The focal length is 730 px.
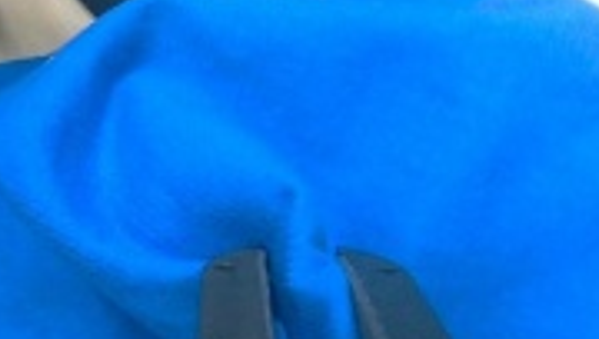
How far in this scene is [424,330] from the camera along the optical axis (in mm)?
82

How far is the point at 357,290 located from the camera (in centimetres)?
9.2

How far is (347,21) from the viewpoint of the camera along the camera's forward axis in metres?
0.125

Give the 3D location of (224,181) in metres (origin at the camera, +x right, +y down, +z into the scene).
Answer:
(-0.012, 0.002, 0.114)

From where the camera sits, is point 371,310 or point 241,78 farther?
point 241,78

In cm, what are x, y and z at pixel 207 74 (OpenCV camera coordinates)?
(-1.5, -1.5, 11.9)

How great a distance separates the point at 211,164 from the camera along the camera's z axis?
115 mm

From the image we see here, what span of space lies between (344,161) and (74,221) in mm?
46

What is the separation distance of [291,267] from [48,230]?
0.039 m

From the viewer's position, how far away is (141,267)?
10.4 centimetres

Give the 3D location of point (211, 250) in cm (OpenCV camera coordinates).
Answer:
(-1.4, 1.3, 11.6)

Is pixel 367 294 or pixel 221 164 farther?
pixel 221 164

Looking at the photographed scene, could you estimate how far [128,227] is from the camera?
0.116 meters

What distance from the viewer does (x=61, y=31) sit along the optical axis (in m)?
0.191

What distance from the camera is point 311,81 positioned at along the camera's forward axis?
0.407 feet

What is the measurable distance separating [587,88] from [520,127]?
1.3cm

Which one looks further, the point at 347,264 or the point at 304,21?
the point at 304,21

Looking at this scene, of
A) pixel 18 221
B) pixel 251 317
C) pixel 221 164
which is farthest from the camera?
pixel 18 221

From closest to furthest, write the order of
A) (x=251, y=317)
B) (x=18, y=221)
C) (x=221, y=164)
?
1. (x=251, y=317)
2. (x=221, y=164)
3. (x=18, y=221)

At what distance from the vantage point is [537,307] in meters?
0.117

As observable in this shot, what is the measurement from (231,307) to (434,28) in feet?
0.220
